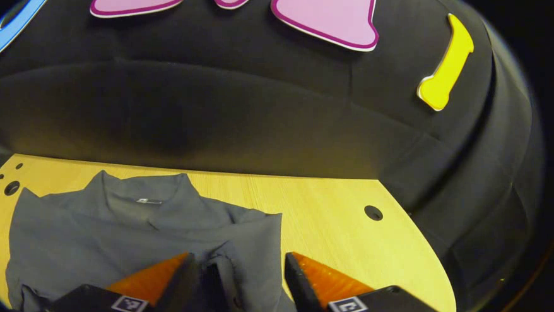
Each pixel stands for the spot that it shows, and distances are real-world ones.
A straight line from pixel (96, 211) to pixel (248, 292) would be 27.1 cm long.
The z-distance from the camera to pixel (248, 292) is 18.9 cm.
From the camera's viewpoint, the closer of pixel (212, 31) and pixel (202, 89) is pixel (212, 31).
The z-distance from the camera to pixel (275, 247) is 26.1 cm.
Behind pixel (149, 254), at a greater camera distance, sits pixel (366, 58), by 3.3 cm.
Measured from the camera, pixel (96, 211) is 21.3 cm away.
